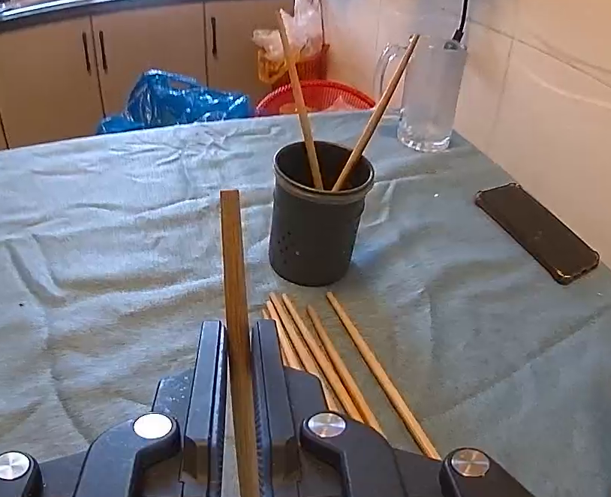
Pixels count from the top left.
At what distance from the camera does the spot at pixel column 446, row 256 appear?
About 44.9 cm from the camera.
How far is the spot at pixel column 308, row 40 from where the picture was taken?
125.3 cm, roughly.
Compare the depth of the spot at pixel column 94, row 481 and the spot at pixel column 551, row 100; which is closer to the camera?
Should be the spot at pixel column 94, row 481.
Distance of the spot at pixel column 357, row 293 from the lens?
Maybe 39.9 cm.
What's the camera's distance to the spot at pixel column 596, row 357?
About 35.1 cm from the camera.
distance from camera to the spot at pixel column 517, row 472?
Close to 27.0 cm.
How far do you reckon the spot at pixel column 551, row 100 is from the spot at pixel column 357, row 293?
Close to 49.0 cm.
